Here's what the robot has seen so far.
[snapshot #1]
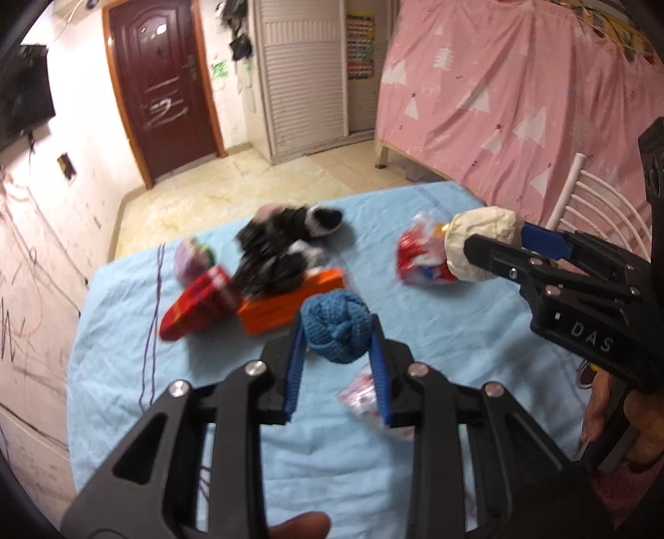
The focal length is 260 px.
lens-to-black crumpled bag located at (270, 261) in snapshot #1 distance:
186 millimetres
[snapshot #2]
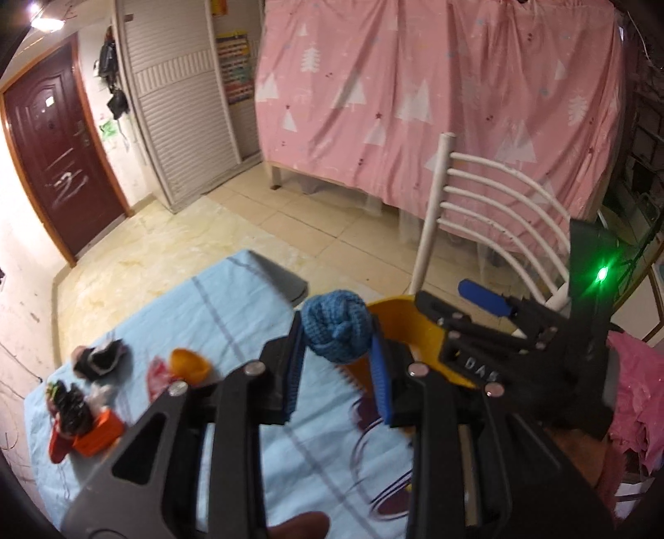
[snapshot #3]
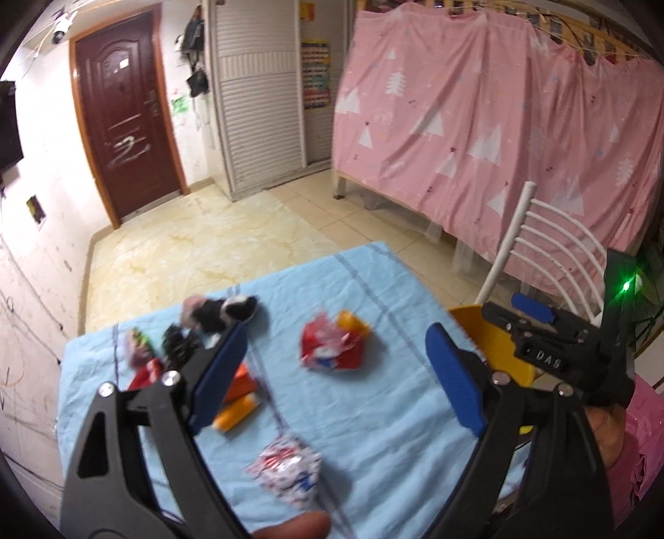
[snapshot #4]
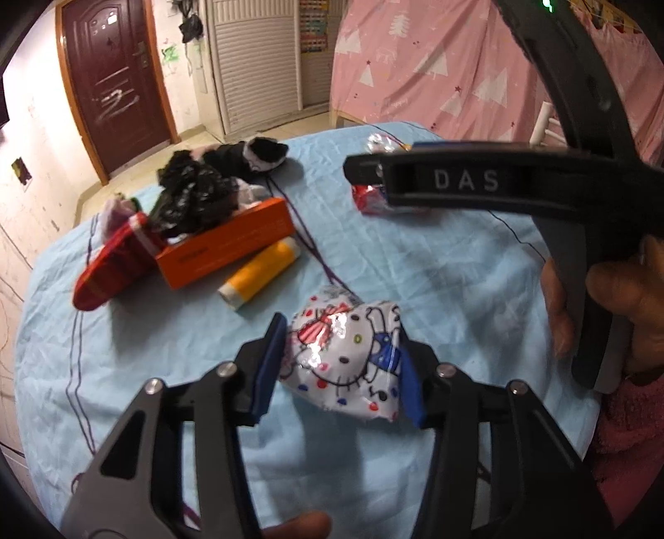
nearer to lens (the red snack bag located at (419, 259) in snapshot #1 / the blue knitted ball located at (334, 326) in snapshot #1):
the blue knitted ball
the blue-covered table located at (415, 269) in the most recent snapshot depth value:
163 millimetres
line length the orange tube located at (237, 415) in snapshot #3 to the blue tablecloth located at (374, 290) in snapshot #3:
227 millimetres
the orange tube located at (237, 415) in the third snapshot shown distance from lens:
200 millimetres
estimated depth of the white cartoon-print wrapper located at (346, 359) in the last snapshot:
94 millimetres
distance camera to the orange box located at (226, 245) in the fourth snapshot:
145 millimetres
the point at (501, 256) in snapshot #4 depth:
173 millimetres
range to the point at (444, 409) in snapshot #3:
210 millimetres
